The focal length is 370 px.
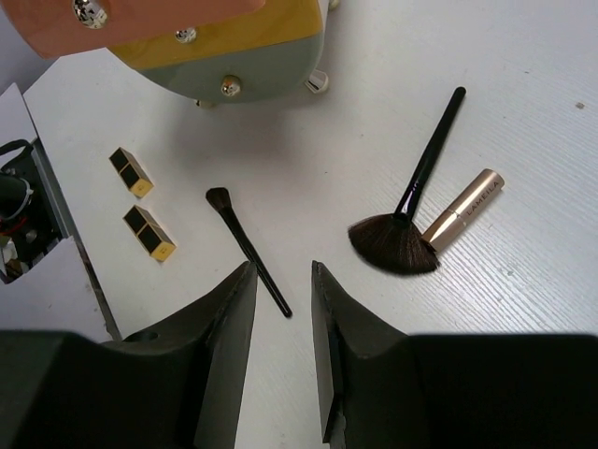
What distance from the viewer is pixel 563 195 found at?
289mm

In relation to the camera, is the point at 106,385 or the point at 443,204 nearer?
the point at 106,385

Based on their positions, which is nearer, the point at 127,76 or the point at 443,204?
the point at 443,204

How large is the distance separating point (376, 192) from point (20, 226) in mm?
514

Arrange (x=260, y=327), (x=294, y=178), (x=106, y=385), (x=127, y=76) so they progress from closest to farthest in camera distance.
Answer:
(x=106, y=385) → (x=260, y=327) → (x=294, y=178) → (x=127, y=76)

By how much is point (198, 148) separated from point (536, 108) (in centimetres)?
36.3

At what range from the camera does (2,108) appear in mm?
674

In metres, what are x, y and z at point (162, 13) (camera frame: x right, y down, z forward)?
(-0.092, -0.145, 0.242)

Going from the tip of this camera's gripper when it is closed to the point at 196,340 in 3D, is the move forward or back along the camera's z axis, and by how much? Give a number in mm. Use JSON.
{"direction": "back", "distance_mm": 77}

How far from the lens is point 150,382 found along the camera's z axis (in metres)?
0.049

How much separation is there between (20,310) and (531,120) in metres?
0.628

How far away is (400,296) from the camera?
31.1cm

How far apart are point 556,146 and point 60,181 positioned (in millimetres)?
623

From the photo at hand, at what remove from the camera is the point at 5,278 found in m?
0.510

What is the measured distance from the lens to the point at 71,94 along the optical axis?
2.009 ft

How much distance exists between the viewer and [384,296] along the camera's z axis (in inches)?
12.43

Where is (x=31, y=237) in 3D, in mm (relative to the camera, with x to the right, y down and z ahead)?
(-381, 10, 514)

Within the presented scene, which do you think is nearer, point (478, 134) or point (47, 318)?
point (478, 134)

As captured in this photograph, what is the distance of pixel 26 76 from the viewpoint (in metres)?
0.698

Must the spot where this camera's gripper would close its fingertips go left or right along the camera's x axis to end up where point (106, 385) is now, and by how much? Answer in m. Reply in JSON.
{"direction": "left", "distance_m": 0.017}

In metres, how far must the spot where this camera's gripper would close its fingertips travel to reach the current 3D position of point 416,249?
0.191

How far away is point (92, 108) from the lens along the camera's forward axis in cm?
57.3

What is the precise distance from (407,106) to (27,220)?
21.34 inches

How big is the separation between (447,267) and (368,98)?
0.642 ft

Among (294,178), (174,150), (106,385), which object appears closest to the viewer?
(106,385)

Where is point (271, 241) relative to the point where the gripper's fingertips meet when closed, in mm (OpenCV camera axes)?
(-22, -5, 225)

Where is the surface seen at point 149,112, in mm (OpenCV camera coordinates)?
(-214, -167, 517)
